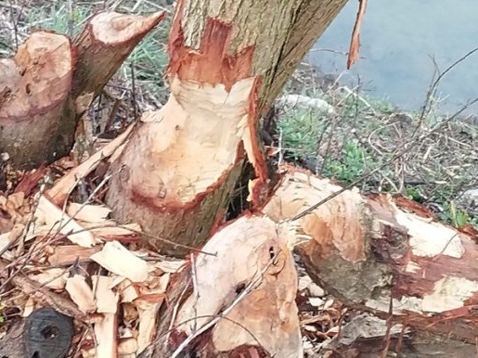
The camera sees the wood chip at pixel (122, 262) at a depth of 1.7m.
distance from the surface at (24, 325) to the surface at (128, 186) is roughly 0.3m
As the crow flies, the wood chip at pixel (122, 262) to the surface at (242, 8) is 0.4m.
The surface at (24, 325) has a depth from the camera of 1.7m.
The depth of the surface at (128, 186) is 1.8m.
